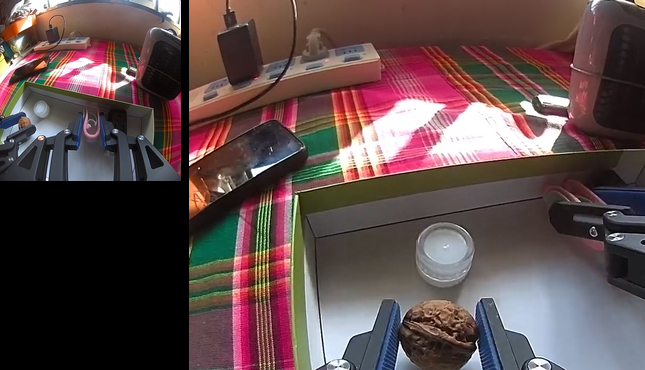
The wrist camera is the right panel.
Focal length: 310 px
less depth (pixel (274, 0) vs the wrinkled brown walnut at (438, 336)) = wrinkled brown walnut at (438, 336)
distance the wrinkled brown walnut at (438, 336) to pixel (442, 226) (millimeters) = 60
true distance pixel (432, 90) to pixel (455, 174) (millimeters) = 177
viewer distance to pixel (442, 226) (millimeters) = 146
